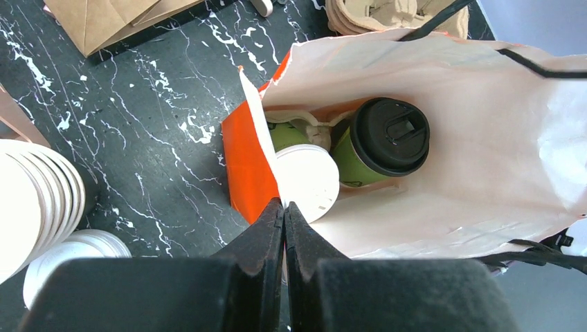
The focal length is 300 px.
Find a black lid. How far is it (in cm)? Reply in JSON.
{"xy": [390, 128], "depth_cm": 26.3}
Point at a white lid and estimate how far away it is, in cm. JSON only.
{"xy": [78, 249], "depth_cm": 29.6}
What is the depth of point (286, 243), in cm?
9.7
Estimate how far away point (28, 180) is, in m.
0.159
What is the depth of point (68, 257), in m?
0.293
